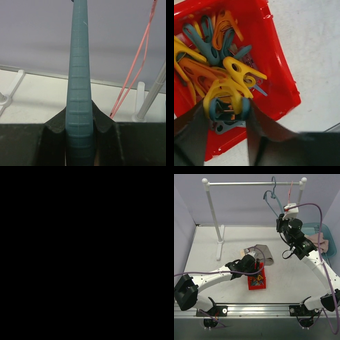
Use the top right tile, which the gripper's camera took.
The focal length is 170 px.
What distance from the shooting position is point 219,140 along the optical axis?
0.212 metres

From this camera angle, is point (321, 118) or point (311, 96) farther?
point (321, 118)

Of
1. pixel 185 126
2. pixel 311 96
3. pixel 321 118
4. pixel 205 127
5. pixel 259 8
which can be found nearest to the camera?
pixel 185 126

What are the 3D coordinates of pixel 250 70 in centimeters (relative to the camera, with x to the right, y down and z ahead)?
(-0.8, -1.5, 19.8)

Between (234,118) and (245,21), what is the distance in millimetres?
107

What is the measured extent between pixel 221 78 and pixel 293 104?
8.7 centimetres

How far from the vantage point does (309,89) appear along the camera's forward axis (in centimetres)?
30.0

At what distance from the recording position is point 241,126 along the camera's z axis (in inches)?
8.63

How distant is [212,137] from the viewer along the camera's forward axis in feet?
0.675

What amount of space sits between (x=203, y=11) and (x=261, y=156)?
157 mm

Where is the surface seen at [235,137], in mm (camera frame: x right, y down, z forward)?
(-28, 69, 214)

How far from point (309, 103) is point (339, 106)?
7.2cm

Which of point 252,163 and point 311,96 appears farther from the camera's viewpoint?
point 311,96

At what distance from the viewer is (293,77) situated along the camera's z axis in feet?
0.922

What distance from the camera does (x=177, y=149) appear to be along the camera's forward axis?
0.058 meters

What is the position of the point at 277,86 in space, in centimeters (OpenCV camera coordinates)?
(2.4, 0.4, 20.8)

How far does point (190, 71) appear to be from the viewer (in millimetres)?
186

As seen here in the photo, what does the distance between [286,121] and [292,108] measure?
0.319 feet

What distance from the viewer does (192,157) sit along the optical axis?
0.080 meters

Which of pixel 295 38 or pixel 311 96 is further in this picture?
pixel 311 96

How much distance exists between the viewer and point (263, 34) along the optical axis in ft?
0.560

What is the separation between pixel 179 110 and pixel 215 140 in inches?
3.25

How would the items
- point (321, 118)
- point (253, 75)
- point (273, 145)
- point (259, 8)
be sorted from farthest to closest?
point (321, 118), point (253, 75), point (259, 8), point (273, 145)
